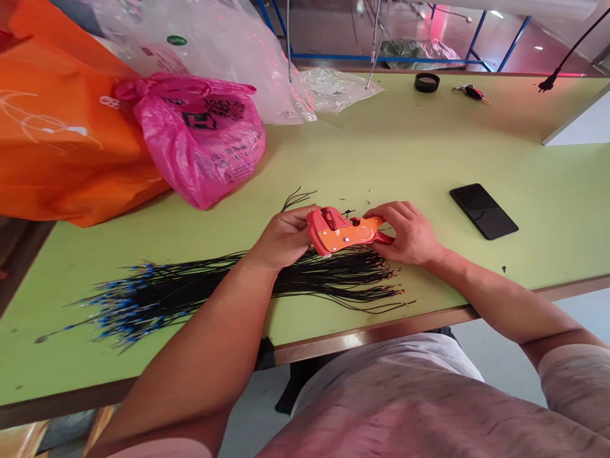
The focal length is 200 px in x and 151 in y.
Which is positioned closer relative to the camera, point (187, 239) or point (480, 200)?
point (480, 200)

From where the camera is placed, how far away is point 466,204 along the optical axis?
32.7 centimetres

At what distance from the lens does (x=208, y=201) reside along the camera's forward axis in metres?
0.464

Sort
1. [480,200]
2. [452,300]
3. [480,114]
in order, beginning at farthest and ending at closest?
1. [480,114]
2. [480,200]
3. [452,300]

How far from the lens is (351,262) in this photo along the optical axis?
1.160ft

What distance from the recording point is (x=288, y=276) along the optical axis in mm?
386

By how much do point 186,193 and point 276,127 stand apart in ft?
0.971

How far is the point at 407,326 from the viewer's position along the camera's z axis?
0.283 metres

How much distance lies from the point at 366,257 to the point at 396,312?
0.124m

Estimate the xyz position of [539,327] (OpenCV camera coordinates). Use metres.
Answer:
(0.281, 0.174, 0.163)

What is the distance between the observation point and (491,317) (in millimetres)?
209

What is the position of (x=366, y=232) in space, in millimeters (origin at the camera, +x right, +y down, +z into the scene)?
(73, 6, 260)

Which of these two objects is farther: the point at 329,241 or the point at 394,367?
the point at 394,367

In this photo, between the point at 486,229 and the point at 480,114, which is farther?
the point at 480,114

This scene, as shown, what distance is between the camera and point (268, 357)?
328 millimetres

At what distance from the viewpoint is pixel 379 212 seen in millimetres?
269

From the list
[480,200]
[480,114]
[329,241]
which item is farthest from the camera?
[480,114]

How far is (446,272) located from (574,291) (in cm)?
28.0

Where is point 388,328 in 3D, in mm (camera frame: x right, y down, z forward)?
(116, 202, 291)

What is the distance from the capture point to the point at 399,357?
12.50 inches

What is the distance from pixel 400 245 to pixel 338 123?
475mm

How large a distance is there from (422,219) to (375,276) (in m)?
0.150

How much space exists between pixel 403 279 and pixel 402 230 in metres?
0.127
